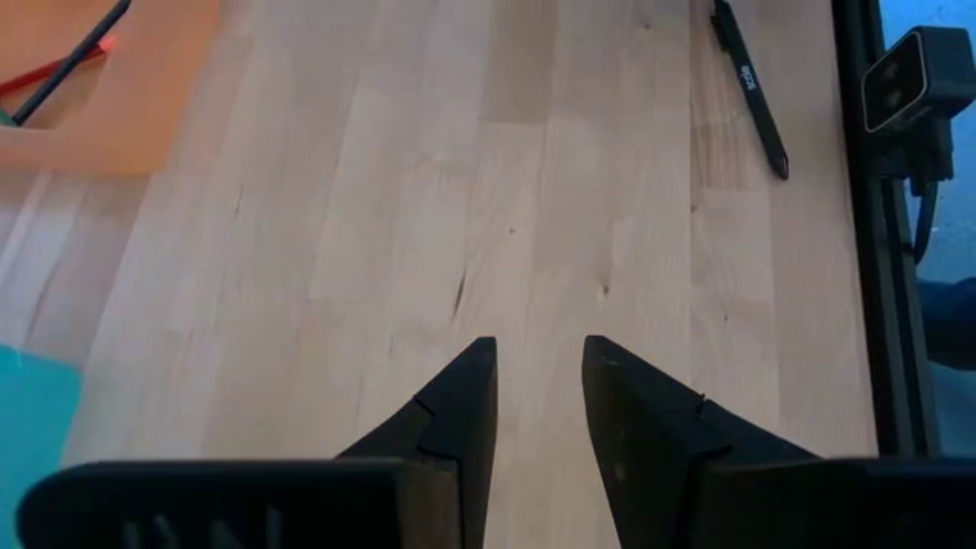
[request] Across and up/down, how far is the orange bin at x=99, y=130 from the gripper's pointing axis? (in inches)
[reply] 10.2 inches to the left, 1.5 inches up
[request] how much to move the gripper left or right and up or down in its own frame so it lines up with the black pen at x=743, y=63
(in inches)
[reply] 6.2 inches to the right, 3.2 inches up
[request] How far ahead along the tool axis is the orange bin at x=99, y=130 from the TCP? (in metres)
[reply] About 0.225 metres
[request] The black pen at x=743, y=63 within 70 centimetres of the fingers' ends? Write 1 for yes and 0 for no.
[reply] 1
